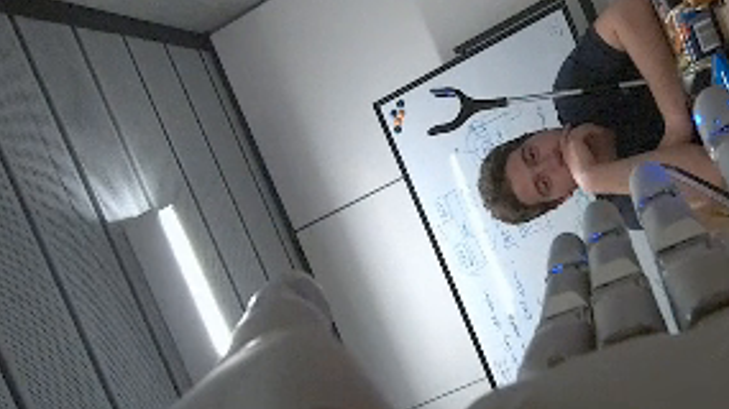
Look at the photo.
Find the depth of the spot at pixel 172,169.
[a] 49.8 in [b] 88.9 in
b
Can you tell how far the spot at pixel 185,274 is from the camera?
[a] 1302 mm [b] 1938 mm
b
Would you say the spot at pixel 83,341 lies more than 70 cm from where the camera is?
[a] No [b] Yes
b
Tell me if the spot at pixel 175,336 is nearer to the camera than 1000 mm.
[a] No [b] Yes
a
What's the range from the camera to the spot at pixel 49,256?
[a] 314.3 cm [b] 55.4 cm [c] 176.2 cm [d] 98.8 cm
c
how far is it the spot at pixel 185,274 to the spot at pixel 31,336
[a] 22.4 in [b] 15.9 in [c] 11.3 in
b
